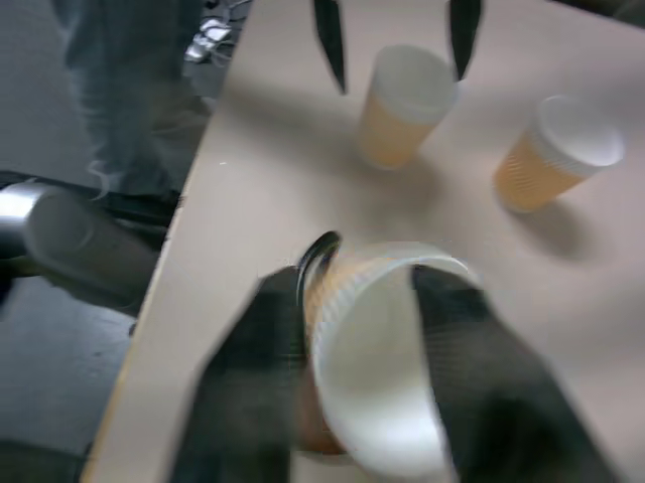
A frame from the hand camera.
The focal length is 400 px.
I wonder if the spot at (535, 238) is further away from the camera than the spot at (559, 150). Yes
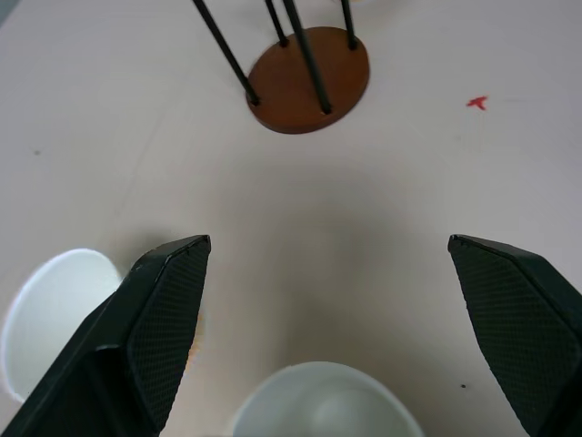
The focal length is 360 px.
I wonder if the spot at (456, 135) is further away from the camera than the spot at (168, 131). No
